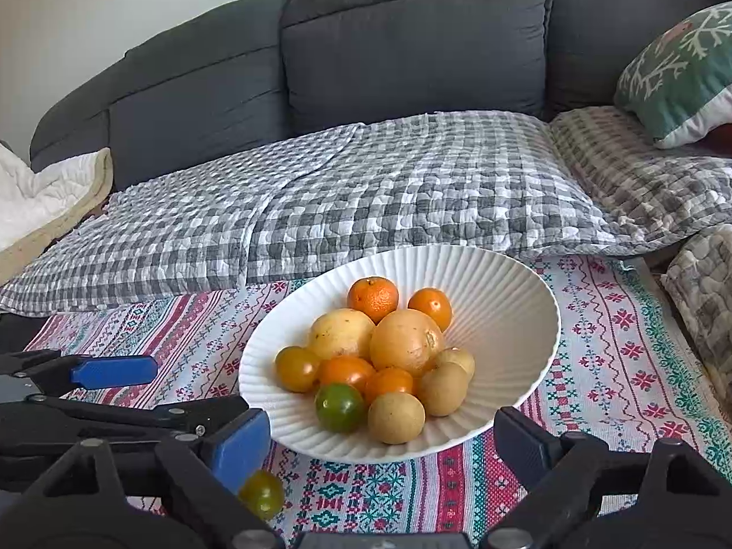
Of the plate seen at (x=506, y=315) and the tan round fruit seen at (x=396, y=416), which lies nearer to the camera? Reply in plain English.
It's the tan round fruit.
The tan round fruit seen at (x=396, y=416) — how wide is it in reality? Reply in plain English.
Around 2.8 cm, I'd say.
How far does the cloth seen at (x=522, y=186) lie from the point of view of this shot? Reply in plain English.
39.6 cm from the camera.
